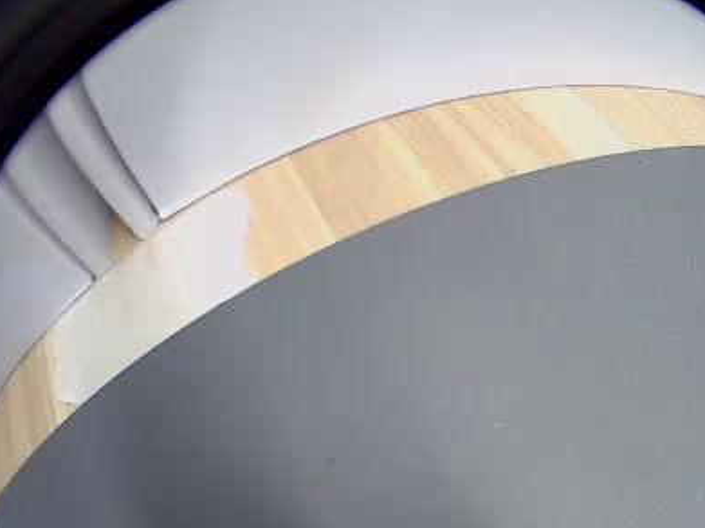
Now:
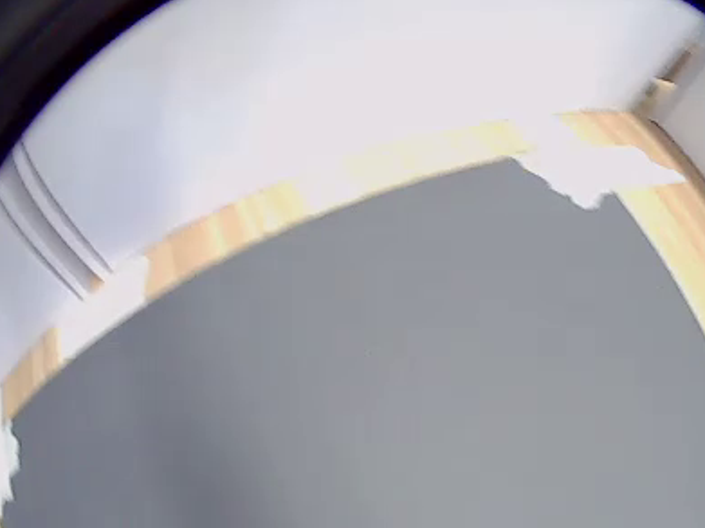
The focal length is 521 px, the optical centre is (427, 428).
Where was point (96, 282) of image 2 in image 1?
[126, 240]
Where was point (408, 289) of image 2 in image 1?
out of view
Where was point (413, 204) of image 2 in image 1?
[697, 180]
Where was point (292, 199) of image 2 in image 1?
[536, 127]
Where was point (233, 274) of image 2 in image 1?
[471, 235]
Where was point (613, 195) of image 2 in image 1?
out of view
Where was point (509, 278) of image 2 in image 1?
out of view
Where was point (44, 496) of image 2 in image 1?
out of view
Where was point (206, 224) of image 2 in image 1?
[377, 140]
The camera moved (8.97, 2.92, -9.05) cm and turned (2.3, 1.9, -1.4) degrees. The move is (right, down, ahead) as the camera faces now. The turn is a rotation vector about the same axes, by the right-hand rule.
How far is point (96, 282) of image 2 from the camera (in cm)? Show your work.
Same point in image 1: (126, 240)
Lens distortion: too large to triangulate
Depth ≈ 18.5 cm
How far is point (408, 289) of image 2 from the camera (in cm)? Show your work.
Same point in image 1: out of view, so can't triangulate
Depth ≈ 20.2 cm
